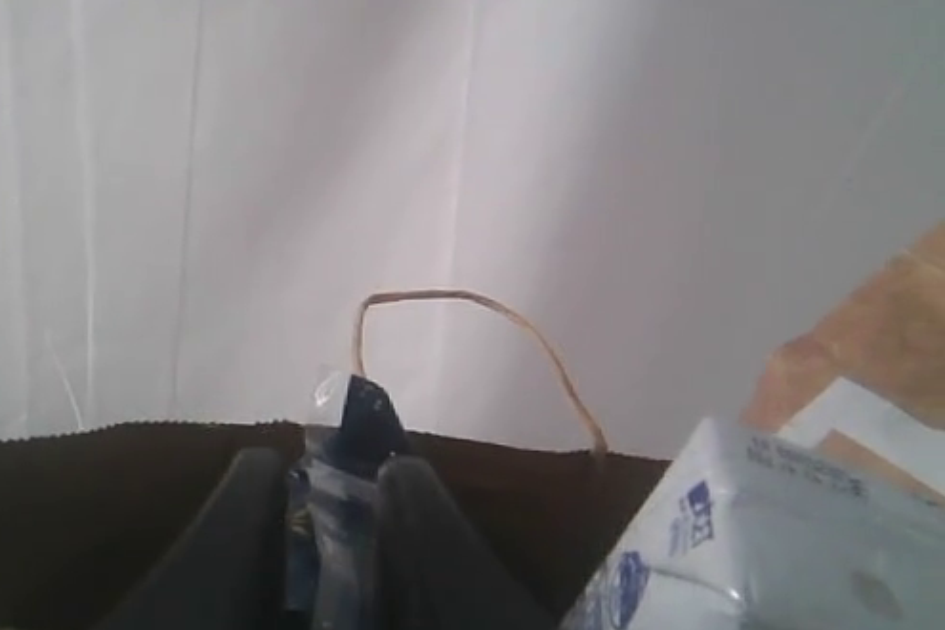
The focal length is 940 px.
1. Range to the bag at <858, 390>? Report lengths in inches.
9
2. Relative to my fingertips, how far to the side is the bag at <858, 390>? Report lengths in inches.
5 right
